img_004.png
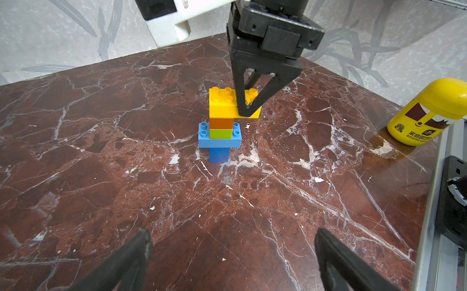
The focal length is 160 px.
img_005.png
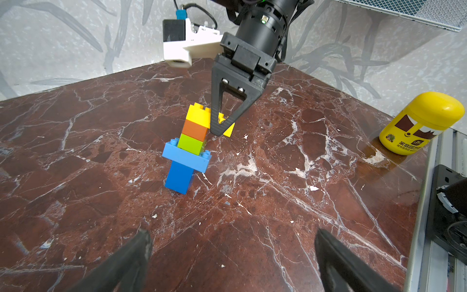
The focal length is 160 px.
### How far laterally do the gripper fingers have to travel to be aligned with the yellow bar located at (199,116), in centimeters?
left 4.4 cm

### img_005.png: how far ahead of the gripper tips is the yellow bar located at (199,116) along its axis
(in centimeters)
14.8 cm

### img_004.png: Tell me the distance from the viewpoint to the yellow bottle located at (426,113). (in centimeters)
31.0 cm

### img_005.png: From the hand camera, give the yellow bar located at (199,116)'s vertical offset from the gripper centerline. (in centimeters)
up 2.1 cm

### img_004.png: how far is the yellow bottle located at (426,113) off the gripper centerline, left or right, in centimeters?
right 36.9 cm

